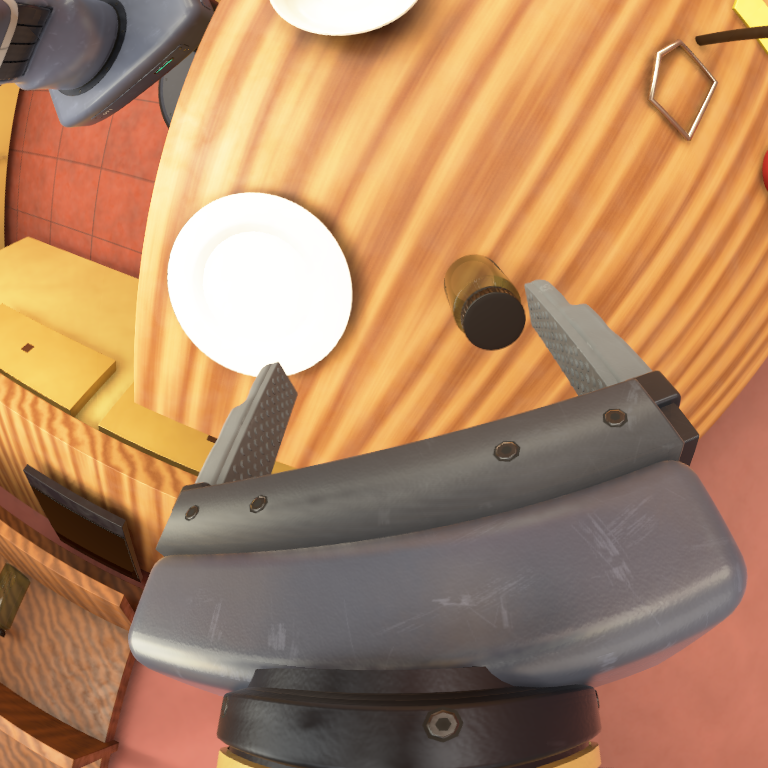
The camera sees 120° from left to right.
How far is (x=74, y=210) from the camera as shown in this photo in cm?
114.8

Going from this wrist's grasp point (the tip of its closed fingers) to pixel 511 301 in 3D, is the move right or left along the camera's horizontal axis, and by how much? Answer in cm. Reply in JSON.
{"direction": "right", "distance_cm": 11.4}

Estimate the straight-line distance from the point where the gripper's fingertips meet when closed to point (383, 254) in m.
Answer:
0.30

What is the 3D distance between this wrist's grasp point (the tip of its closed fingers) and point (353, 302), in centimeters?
32.5

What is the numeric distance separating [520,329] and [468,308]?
6.0 centimetres

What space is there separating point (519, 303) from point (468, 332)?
2.30 inches

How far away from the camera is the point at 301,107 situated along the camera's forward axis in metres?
0.32

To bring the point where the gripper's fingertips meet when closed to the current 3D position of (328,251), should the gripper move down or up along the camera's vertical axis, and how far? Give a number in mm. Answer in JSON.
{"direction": "up", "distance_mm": 138}

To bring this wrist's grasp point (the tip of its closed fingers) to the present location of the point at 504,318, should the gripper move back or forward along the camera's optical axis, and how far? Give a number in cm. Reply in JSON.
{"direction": "forward", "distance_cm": 18.6}

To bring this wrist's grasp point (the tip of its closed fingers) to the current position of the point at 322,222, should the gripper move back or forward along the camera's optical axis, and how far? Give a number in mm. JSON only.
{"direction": "forward", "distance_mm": 249}

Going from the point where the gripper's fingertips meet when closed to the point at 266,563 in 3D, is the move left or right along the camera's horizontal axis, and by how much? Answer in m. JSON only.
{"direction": "left", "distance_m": 0.028}

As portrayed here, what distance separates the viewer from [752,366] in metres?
0.48

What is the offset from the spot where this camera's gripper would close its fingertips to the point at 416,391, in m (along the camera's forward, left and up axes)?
(0.389, -0.041, -0.029)

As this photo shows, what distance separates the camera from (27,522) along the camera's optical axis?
0.87 meters

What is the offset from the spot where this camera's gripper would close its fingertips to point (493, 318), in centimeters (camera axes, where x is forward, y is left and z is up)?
(18.7, -9.9, 4.6)

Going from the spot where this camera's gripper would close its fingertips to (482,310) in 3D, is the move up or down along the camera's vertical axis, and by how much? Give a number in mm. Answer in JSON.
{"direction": "up", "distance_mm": 52}

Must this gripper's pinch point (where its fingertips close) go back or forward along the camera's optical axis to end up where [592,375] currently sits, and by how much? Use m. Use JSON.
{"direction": "back", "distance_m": 0.067}

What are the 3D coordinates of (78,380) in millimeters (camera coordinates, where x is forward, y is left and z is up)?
(772, 852, 10)

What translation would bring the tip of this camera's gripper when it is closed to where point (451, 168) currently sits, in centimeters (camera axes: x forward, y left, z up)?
(20.7, -6.9, 22.7)

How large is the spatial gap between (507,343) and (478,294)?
0.198 feet
